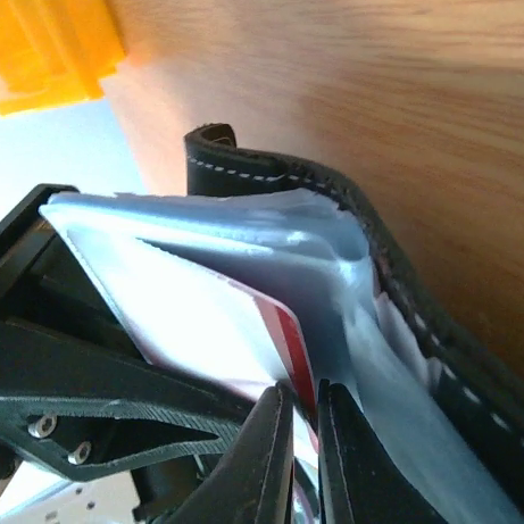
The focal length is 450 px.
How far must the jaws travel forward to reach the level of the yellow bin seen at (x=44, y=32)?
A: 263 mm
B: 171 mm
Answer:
B: 171 mm
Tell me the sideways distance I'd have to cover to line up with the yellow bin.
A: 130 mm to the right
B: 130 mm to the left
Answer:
B: 130 mm to the left
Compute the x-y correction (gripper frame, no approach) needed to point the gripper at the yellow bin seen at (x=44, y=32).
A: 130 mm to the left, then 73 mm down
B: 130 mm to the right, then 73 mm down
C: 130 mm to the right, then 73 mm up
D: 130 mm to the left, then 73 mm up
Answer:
D: 130 mm to the left, then 73 mm up
